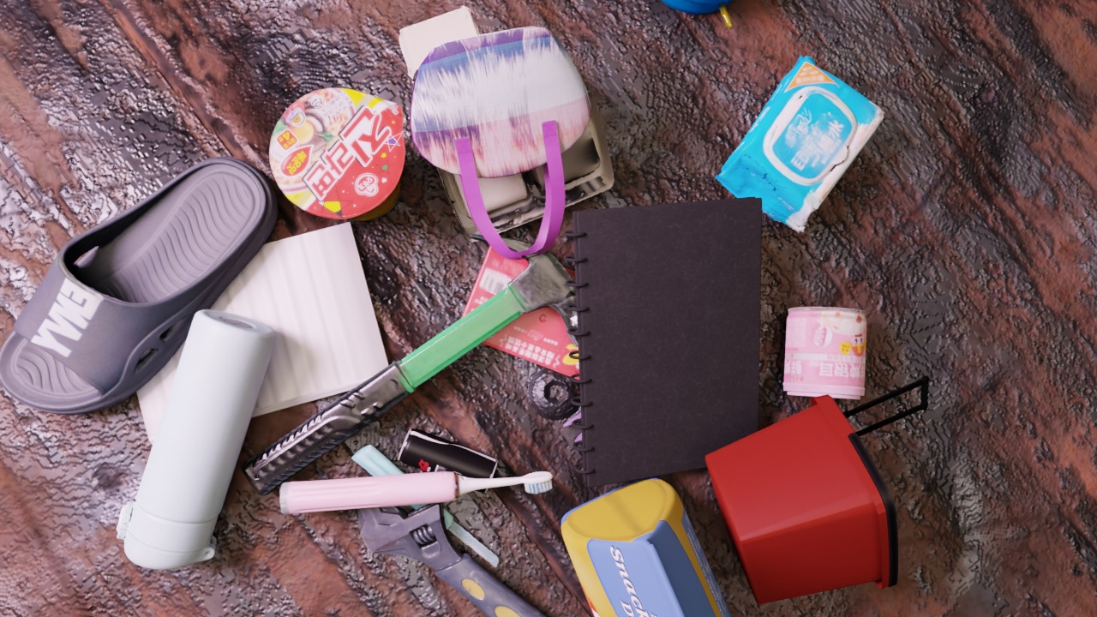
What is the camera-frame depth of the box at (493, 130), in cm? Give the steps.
Opposite edges: (457, 8), (539, 218)
Actual size across the view ≈ 19.5 cm
Size in pixels = √((539 − 457)² + (218 − 8)²) = 225 px
Focal length ≈ 790 px
Distance from the camera = focal length × actual size / size in pixels = 790 × 19.5 / 225 = 68.5 cm
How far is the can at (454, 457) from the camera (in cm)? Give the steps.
Opposite edges: (402, 443), (493, 476)
Actual size across the view ≈ 8.4 cm
Size in pixels = √((493 − 402)² + (476 − 443)²) = 97 px
Distance from the camera = focal length × actual size / size in pixels = 790 × 8.4 / 97 = 68.4 cm
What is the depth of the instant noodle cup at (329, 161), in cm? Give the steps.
Opposite edges: (268, 152), (406, 152)
Actual size across the view ≈ 11.2 cm
Size in pixels = 406 − 268 = 138 px
Distance from the camera = focal length × actual size / size in pixels = 790 × 11.2 / 138 = 64.1 cm
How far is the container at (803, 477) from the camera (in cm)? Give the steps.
Opposite edges: (816, 396), (816, 593)
Actual size across the view ≈ 15.9 cm
Size in pixels = 593 − 396 = 197 px
Distance from the camera = focal length × actual size / size in pixels = 790 × 15.9 / 197 = 63.8 cm
